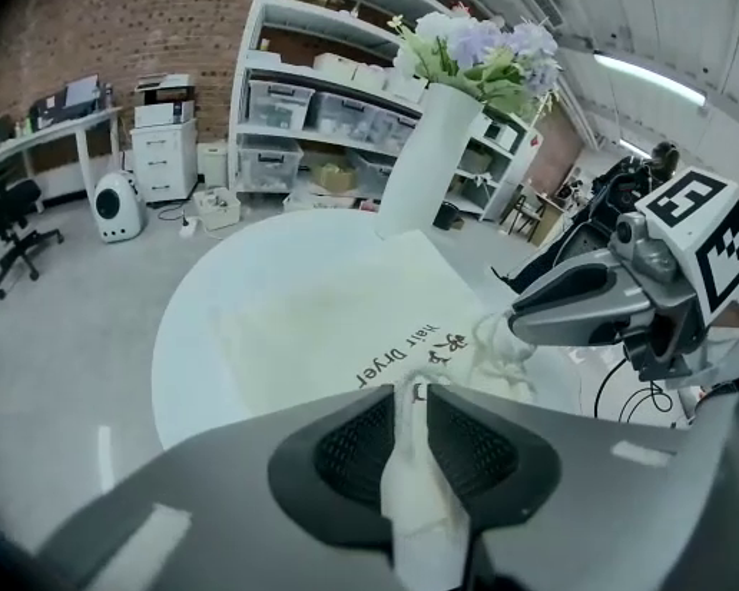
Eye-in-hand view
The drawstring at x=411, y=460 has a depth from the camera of 0.13 m.
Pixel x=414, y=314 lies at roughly 0.23 m from the camera.
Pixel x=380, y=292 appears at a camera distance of 0.25 m.
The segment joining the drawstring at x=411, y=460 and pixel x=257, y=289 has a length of 0.21 m.
